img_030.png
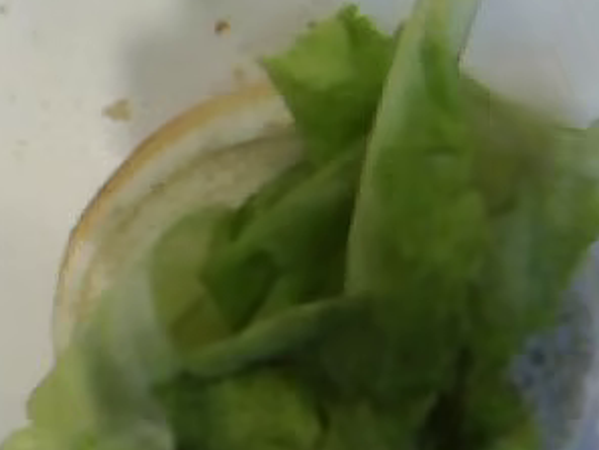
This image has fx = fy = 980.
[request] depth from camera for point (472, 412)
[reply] 14.1 cm.
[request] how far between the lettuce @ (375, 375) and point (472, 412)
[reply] 1.8 cm.
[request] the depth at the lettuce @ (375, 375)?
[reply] 13.2 cm.
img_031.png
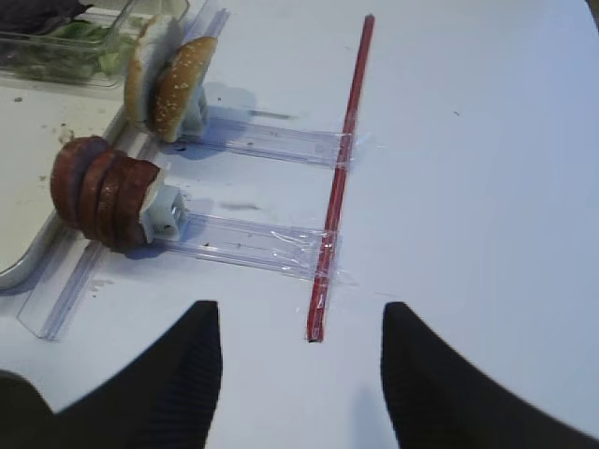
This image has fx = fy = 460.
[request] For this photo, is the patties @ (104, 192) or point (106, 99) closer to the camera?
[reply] The patties @ (104, 192).
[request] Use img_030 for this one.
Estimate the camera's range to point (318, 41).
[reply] 14.4 cm.
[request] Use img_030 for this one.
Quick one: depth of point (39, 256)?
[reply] 18.2 cm.
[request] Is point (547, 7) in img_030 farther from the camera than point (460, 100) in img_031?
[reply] No.
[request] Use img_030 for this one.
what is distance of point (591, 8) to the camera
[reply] 15.3 cm.
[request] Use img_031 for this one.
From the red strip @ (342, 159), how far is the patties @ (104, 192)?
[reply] 19.5 cm.
